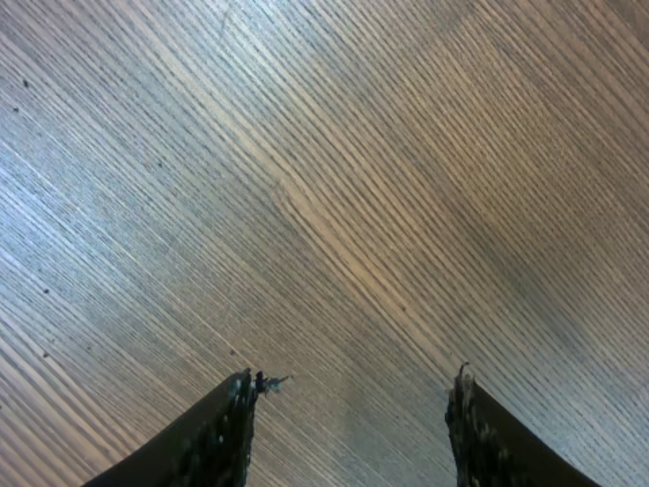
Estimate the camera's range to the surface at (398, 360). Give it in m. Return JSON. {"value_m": 0.182}
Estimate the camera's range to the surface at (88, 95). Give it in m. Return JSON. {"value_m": 0.172}
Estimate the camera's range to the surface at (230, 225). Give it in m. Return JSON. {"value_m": 0.177}
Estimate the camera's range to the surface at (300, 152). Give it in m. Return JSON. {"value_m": 0.168}
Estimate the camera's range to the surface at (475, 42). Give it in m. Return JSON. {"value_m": 0.153}
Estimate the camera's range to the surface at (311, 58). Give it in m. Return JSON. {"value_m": 0.160}
